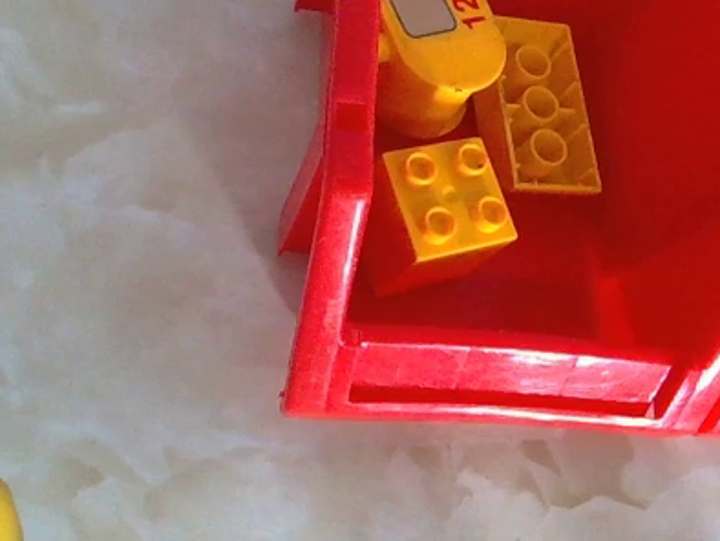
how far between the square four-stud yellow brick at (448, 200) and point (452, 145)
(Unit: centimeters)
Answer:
About 1.6 centimeters.
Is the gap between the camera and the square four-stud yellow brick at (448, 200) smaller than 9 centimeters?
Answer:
No.
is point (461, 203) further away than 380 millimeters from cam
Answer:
No.
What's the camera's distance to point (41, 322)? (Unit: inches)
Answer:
About 7.8 inches.
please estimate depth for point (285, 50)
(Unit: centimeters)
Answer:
About 24.6 centimeters.
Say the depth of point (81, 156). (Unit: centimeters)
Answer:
About 21.5 centimeters.
